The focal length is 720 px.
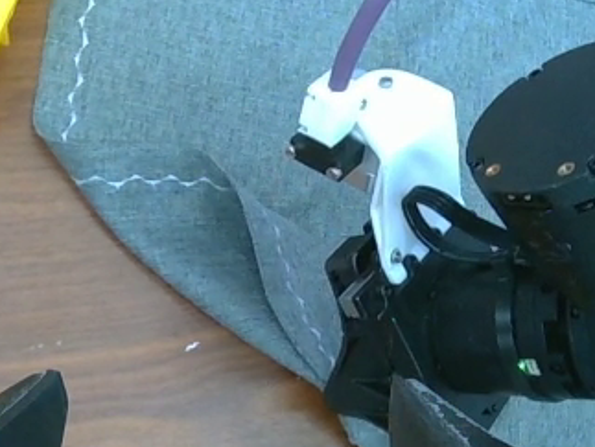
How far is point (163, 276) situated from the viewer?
404 mm

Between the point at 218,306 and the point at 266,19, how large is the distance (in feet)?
0.60

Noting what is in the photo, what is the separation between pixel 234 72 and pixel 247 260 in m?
0.12

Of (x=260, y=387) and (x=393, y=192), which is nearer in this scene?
(x=393, y=192)

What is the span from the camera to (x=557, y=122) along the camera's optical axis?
0.19m

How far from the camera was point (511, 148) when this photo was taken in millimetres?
196

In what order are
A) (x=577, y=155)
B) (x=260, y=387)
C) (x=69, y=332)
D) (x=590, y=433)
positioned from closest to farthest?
(x=577, y=155)
(x=69, y=332)
(x=260, y=387)
(x=590, y=433)

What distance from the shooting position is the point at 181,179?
419 mm

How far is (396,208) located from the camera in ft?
0.88

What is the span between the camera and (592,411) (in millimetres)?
490

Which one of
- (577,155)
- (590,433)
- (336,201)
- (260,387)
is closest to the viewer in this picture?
(577,155)

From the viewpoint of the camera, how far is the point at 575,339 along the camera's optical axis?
0.767 ft

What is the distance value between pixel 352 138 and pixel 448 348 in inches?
3.39

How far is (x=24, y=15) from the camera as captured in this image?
406 millimetres

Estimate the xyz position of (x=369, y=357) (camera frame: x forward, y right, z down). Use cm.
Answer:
(30.8, 3.1, 5.8)

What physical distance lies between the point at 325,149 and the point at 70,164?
0.641 ft

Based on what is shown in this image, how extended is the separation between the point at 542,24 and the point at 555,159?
0.38m

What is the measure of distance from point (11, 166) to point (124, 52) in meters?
0.09

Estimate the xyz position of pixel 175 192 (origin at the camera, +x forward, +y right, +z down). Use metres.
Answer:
(0.416, -0.071, -0.018)

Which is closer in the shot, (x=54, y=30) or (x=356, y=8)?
(x=54, y=30)

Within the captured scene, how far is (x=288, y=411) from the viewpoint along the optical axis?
41.8 cm

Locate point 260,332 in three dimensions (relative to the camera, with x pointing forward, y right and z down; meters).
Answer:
(0.404, -0.021, 0.062)

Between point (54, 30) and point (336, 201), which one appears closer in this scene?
point (54, 30)
